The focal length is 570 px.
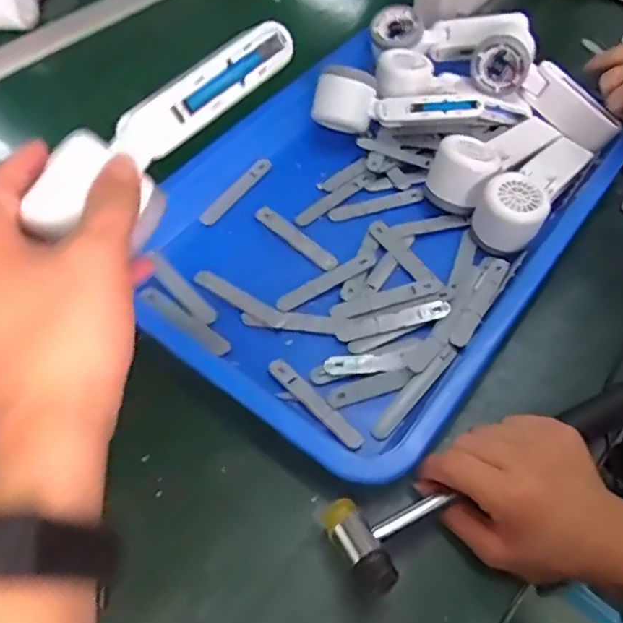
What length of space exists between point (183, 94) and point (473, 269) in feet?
0.961

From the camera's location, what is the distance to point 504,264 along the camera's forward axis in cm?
48.4

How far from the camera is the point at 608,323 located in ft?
1.523

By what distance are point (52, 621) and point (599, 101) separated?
605 millimetres

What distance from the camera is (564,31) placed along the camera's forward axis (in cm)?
75.5

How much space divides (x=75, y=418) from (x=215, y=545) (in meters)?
0.211

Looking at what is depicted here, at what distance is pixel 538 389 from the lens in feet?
1.448

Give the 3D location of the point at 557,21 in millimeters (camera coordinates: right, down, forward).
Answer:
(336, -397, 757)

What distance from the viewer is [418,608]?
14.56 inches

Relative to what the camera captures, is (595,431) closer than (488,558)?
No

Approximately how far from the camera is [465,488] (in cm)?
35.7

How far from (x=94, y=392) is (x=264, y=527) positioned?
21.5 centimetres

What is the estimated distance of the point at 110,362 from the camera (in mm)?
240

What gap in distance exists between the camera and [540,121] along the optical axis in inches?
22.90

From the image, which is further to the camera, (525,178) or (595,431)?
(525,178)

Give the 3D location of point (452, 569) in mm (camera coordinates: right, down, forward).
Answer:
(95, 173, 379)

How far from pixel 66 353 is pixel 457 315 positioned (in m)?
0.315

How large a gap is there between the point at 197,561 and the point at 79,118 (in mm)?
623

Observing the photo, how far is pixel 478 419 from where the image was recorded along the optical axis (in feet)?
1.425

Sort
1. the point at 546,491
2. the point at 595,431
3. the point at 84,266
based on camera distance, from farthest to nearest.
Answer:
1. the point at 595,431
2. the point at 546,491
3. the point at 84,266

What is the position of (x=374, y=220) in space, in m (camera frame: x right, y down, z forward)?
(0.059, -0.086, 0.535)

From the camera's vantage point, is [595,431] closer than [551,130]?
Yes

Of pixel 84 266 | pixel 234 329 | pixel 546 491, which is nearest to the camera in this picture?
pixel 84 266
